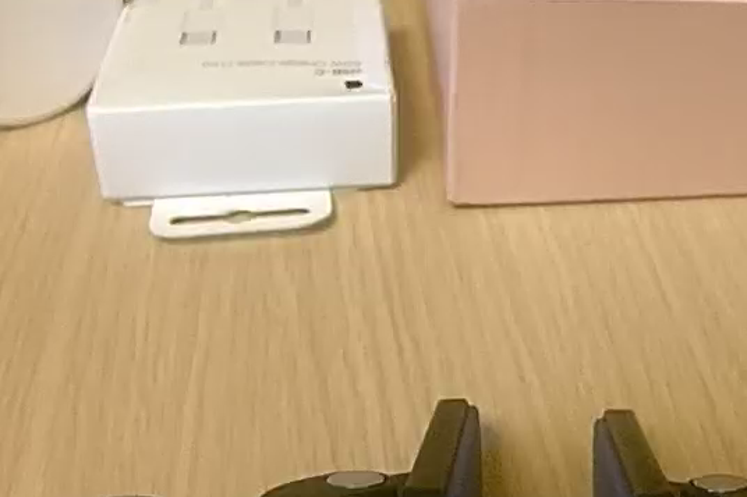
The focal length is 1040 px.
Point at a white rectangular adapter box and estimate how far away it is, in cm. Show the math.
Pixel: (226, 89)
Opposite edges: (89, 99), (392, 79)
Size in the image = √((392 - 89)² + (99 - 79)²) = 304 px
True size ≈ 7.0 cm
Distance from the camera = focal length × true size / size in the image = 1040 × 7.0 / 304 = 23.9 cm
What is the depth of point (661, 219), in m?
0.240
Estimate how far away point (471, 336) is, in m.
0.204
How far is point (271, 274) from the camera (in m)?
0.215
